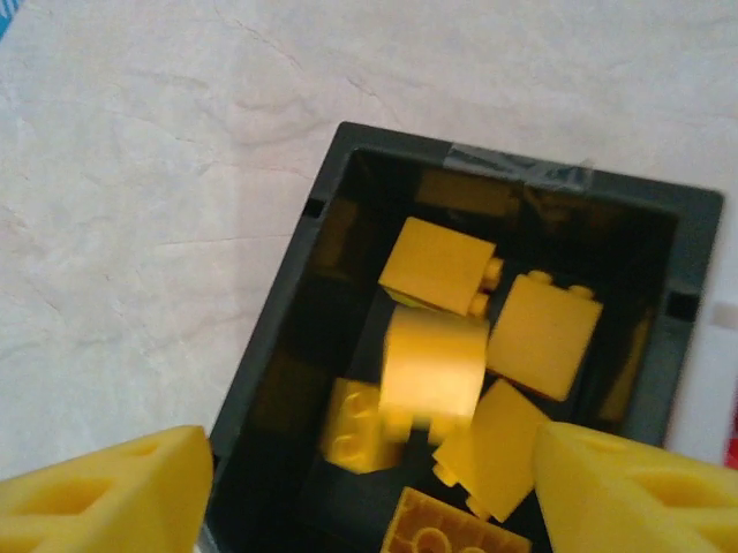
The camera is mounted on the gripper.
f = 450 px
Of the spot at (401, 221) and the spot at (27, 53), is the latter farther from the camera? True or false?
true

Is the spot at (76, 492) nearer than 0.03 meters to the camera or not? True or false?
false

Depth to the spot at (422, 240), please.
approximately 0.189 meters

